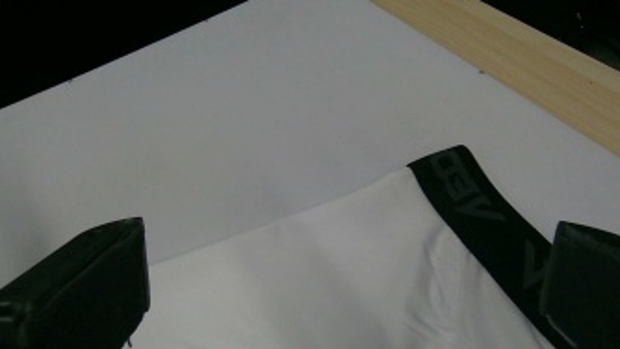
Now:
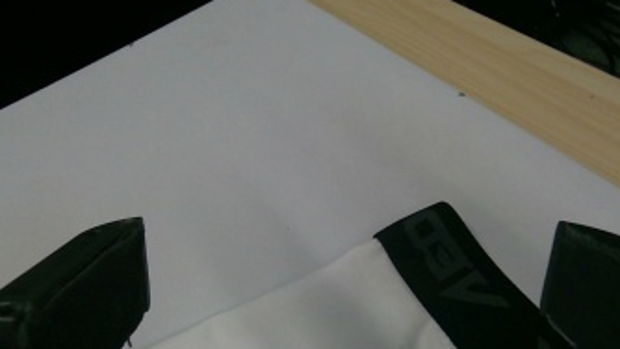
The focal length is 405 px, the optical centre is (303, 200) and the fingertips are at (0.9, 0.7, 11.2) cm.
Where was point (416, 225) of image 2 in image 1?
[439, 160]
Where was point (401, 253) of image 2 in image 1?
[427, 179]
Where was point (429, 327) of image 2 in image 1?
[445, 230]
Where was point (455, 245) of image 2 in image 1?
[468, 177]
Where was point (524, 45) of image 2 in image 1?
[538, 39]
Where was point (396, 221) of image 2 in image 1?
[424, 157]
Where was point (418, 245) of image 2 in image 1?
[440, 175]
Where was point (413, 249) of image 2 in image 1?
[436, 177]
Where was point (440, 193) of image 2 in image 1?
[459, 142]
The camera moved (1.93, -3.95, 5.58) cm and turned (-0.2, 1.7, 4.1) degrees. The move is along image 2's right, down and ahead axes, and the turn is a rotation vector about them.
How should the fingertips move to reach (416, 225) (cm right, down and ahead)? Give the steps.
In image 1: (439, 160)
Lens distortion: small
Without the rotation = (439, 160) rotated by (0.2, -1.7, -4.1) degrees = (423, 150)
Disparity in y = 150 - 225 = -75 px
Pixels from centre = 150 - 200 = -50 px
Depth = (focal length · move down - pixels from centre · move ahead) / disparity = (405 · (-3.95) - (-50) · 5.58) / (-75) = (-1599.75 - (-279)) / (-75) = -1320.75 / (-75) = 17.6 cm
Right of the camera = (x - centre x) · depth / focal length = (416 - 303) · 17.6 / 405 = 4.9 cm
Down from the camera = (y - centre y) · depth / focal length = (225 - 200) · 17.6 / 405 = 1.1 cm
Offset = (right, down, depth) - fingertips = (4.9, 1.1, 17.6) - (0.9, 0.7, 11.2) = (4.0, 0.4, 6.4) cm
Would closing now pinch that exact spot? no
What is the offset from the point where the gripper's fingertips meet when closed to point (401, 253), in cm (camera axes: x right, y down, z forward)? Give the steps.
In image 1: (427, 179)
Lens distortion: small
Without the rotation = (427, 179) rotated by (0.2, -1.7, -4.1) degrees = (412, 169)
Disparity in y = 169 - 253 = -84 px
Pixels from centre = 169 - 200 = -31 px
Depth = (focal length · move down - pixels from centre · move ahead) / disparity = (405 · (-3.95) - (-31) · 5.58) / (-84) = (-1599.75 - (-172.98)) / (-84) = -1426.77 / (-84) = 17.0 cm
Right of the camera = (x - centre x) · depth / focal length = (401 - 303) · 17.0 / 405 = 4.1 cm
Down from the camera = (y - centre y) · depth / focal length = (253 - 200) · 17.0 / 405 = 2.2 cm
Offset = (right, down, depth) - fingertips = (4.1, 2.2, 17.0) - (0.9, 0.7, 11.2) = (3.2, 1.5, 5.8) cm
Would closing now pinch that exact spot? no
